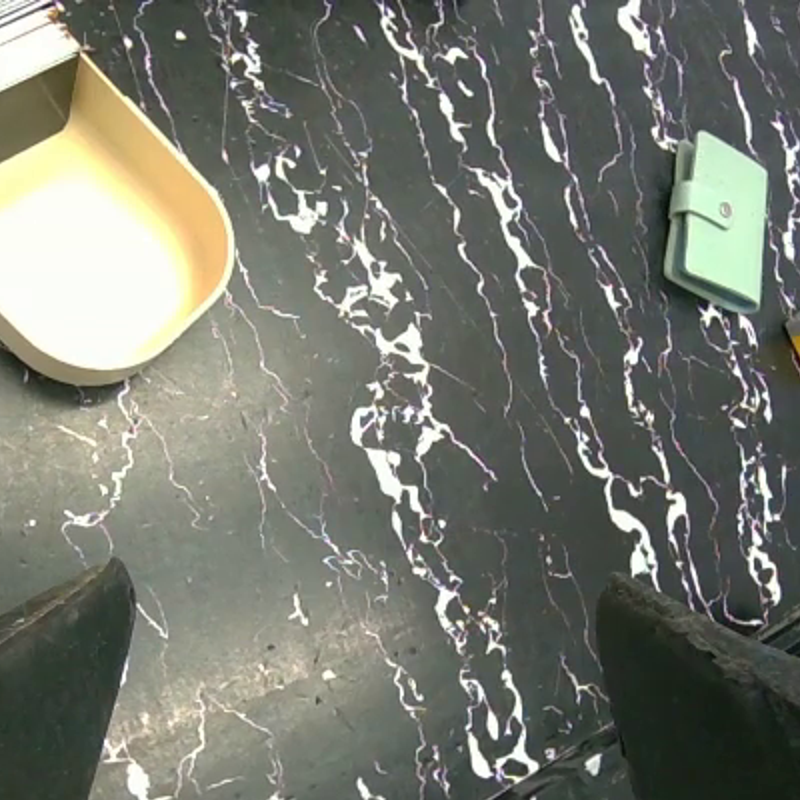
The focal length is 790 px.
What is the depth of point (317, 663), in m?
0.373
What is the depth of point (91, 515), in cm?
33.3
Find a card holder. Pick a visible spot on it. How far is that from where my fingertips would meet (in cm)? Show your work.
Where the fingertips would meet: at (360, 585), depth ≈ 14.9 cm
Card holder: at (719, 185), depth ≈ 51.6 cm
Forward = object depth - fingertip depth = 51.6 - 14.9 = 36.7 cm
Right of the fingertips ≈ 23.4 cm
Down from the fingertips ≈ -21.8 cm
Distance = sqrt(forward^2 + right^2 + down^2) = sqrt(36.7^2 + 23.4^2 + (-21.8)^2) = 48.7 cm
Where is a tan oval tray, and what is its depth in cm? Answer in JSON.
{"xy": [85, 249], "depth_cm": 33.8}
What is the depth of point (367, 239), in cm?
41.0
